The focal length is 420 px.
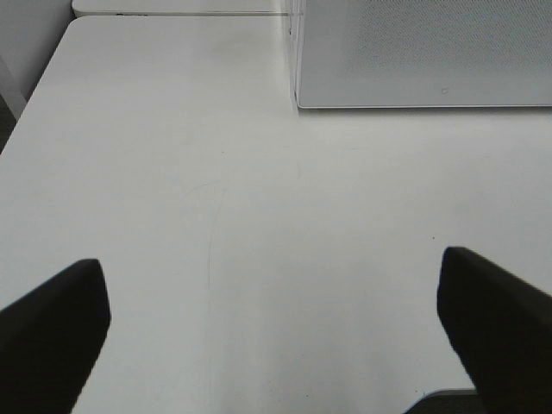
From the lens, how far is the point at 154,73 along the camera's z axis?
601 millimetres

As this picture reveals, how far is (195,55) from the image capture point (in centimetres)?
62.9

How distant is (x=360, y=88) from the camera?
0.511m

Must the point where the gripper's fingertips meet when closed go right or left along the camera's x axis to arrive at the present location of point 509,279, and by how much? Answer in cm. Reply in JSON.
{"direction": "right", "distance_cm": 5.4}

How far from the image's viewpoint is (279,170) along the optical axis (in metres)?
0.483

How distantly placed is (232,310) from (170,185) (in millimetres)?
164

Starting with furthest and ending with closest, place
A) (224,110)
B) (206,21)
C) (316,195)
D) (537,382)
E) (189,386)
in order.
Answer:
(206,21), (224,110), (316,195), (189,386), (537,382)

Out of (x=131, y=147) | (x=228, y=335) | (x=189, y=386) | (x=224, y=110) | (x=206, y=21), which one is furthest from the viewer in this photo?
(x=206, y=21)

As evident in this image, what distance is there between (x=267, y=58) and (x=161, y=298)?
15.32 inches

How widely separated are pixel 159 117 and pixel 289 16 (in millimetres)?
260

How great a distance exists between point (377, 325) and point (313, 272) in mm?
72

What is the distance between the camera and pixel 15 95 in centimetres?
58.8

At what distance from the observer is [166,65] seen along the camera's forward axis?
613 mm

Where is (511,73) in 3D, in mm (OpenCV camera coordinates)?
(276, -133, 501)

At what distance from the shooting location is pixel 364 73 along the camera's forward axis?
495 millimetres

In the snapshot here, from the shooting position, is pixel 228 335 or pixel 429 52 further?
pixel 429 52

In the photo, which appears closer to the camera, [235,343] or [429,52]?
[235,343]

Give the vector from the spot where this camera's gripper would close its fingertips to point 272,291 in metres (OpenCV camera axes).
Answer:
(-0.001, 0.063, 0.266)

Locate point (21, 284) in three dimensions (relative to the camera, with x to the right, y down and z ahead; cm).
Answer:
(-23.0, 8.7, 39.0)

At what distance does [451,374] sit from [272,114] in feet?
1.142

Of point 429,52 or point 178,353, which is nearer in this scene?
point 178,353

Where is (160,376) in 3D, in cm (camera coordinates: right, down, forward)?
(-9.0, 14.9, 34.0)

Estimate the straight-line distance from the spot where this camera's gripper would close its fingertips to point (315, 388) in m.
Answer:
0.249

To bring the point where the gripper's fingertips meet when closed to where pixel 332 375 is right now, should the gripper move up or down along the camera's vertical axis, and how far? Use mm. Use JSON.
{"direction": "down", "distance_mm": 117}

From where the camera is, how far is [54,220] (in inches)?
17.22

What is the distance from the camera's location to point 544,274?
15.70 inches

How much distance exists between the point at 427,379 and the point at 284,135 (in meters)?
0.301
